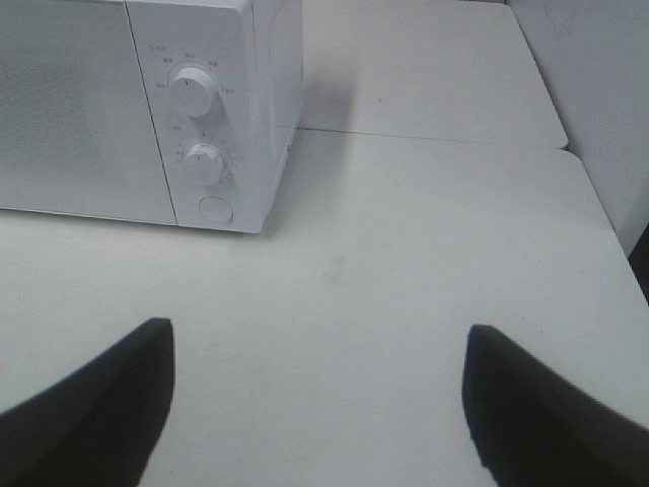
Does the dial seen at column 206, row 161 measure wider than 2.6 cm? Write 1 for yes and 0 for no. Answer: 1
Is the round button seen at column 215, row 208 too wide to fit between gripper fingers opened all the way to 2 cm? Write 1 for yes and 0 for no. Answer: 1
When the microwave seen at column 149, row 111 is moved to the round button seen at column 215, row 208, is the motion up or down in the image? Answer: Down
